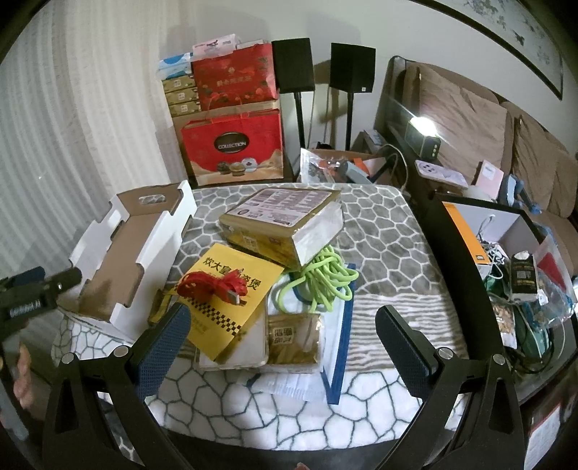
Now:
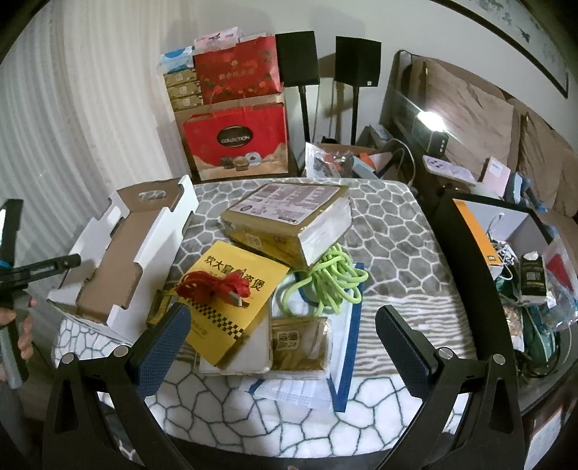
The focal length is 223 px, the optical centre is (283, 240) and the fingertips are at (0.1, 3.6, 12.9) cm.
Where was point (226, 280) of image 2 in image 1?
[224, 279]
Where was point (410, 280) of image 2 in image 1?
[401, 279]
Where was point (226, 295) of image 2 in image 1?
[225, 293]
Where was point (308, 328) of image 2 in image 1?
[302, 324]
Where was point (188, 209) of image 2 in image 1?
[187, 212]
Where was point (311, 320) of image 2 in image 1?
[305, 316]
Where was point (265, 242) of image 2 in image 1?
[261, 244]
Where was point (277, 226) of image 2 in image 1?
[273, 229]
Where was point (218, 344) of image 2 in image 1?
[216, 339]
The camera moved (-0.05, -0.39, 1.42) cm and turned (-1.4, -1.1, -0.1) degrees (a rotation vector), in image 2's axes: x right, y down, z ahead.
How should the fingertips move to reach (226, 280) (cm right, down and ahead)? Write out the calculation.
In image 1: (224, 279)
Lens distortion: small
Without the rotation = (224, 279) rotated by (1.4, 1.1, 0.1) degrees = (229, 273)
Shift in y = 273 − 280 = -7 px, too small to triangulate
Estimated depth ≈ 21.6 cm
Right of the camera ≈ -5.8 cm
Down from the camera ≈ 4.1 cm
Offset = (right, down, depth) − fingertips = (-5.8, 4.1, 21.6) − (0.1, 3.6, 12.9) = (-5.9, 0.5, 8.7) cm
Between the fingers? no
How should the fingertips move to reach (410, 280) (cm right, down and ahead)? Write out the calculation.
In image 1: (401, 279)
Lens distortion: too large to triangulate
Estimated depth ≈ 23.8 cm
Right of the camera ≈ 15.5 cm
Down from the camera ≈ 4.9 cm
Offset = (right, down, depth) − fingertips = (15.5, 4.9, 23.8) − (0.1, 3.6, 12.9) = (15.4, 1.3, 10.9) cm
Between the fingers? no
